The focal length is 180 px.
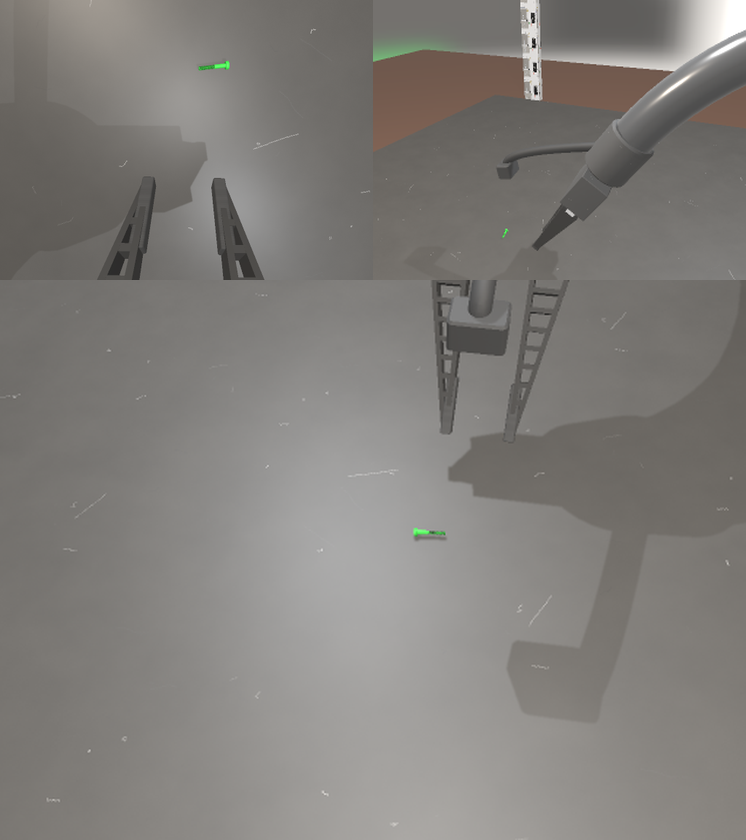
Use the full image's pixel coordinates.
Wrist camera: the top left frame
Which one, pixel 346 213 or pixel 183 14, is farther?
pixel 346 213

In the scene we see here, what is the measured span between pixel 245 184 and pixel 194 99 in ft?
0.27

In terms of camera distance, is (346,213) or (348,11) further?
(346,213)

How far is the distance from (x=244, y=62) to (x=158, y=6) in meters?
0.07

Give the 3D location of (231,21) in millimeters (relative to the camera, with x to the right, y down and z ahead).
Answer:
(32, -84, 127)

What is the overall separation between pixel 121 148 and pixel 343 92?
0.580ft

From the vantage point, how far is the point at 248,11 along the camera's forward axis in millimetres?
126

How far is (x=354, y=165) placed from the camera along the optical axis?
14.8 centimetres

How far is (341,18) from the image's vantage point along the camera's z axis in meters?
0.13

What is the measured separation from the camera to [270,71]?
0.13 m

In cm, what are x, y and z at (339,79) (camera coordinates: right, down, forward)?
(11.6, -4.6, 13.6)

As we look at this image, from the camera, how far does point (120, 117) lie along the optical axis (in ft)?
0.45

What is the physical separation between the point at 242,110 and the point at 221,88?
2.4cm

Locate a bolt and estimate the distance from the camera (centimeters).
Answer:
[216, 66], 12.8 centimeters

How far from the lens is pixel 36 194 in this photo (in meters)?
0.14

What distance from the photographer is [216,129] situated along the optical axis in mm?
140

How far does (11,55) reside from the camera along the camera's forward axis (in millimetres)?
127

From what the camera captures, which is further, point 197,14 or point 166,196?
point 166,196
